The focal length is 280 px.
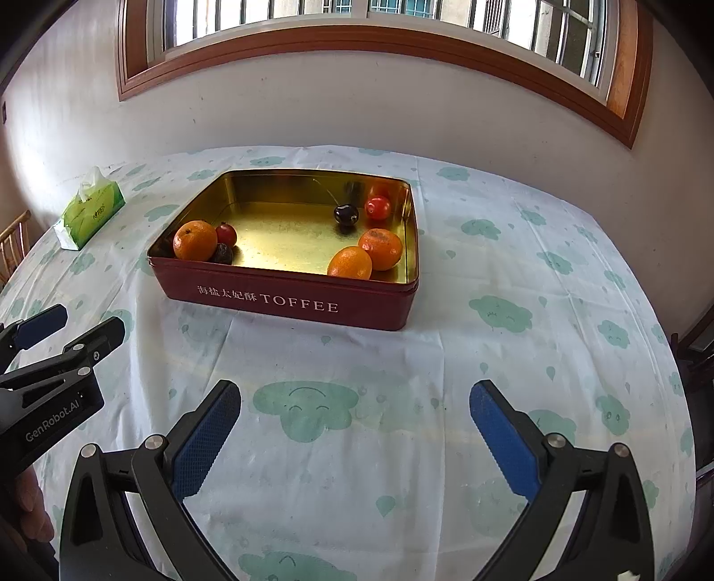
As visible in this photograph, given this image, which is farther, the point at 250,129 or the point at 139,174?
the point at 250,129

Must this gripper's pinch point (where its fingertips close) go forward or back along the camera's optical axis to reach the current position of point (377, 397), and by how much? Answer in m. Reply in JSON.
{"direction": "forward", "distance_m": 0.053}

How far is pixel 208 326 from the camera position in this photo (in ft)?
0.683

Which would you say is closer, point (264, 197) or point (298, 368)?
point (298, 368)

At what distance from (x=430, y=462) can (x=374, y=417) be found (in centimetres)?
5.0

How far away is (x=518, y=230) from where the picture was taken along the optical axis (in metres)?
0.344

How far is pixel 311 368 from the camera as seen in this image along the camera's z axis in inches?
7.60

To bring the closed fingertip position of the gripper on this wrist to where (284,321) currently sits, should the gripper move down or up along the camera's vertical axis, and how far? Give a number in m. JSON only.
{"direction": "up", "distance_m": 0.022}

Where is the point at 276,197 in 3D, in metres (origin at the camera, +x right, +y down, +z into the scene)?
(-0.102, -0.138, 0.328)

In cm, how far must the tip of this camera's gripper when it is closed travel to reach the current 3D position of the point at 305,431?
6.6

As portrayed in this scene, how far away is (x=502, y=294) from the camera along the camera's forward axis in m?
0.254

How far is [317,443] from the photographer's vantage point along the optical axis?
0.521ft

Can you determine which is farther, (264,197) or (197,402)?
(264,197)

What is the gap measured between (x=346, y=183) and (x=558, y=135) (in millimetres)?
593

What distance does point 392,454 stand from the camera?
6.15 inches

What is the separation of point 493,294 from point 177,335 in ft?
0.981

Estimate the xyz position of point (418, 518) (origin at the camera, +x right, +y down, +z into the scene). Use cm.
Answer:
(3.9, 13.1, 12.8)

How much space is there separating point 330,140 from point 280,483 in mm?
673

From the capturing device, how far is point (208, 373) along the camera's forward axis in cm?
18.1

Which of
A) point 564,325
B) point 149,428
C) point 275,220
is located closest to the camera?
point 149,428

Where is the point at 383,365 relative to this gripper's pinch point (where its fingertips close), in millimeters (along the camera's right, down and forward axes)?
(19, 9, 69)

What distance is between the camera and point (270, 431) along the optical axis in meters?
0.161

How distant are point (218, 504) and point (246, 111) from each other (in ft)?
2.507

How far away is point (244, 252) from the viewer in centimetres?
27.0

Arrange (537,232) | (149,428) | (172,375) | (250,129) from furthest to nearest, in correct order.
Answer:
(250,129), (537,232), (172,375), (149,428)

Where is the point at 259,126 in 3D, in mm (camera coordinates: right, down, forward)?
(-247, -453, 565)

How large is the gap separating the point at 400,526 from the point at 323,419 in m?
0.088
